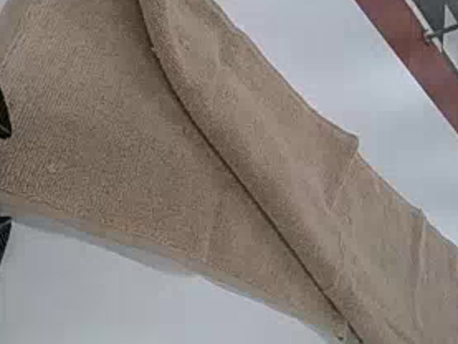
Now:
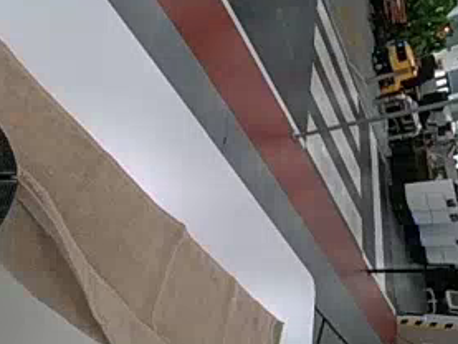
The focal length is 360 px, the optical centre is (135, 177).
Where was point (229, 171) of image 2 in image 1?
[391, 53]
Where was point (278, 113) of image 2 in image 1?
[402, 11]
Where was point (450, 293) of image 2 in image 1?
out of view
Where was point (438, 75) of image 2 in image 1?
out of view
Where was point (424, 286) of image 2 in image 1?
out of view
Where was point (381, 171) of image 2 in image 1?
out of view
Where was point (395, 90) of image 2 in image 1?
out of view
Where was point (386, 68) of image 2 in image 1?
out of view
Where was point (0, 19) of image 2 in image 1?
out of view
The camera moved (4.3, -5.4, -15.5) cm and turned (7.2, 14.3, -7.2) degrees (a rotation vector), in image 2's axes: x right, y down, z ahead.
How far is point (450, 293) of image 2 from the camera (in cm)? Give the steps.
Same point in image 1: out of view, so can't triangulate
Depth ≈ 834.7 cm
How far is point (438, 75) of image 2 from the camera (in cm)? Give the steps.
Same point in image 1: out of view, so can't triangulate
Depth ≈ 933.8 cm
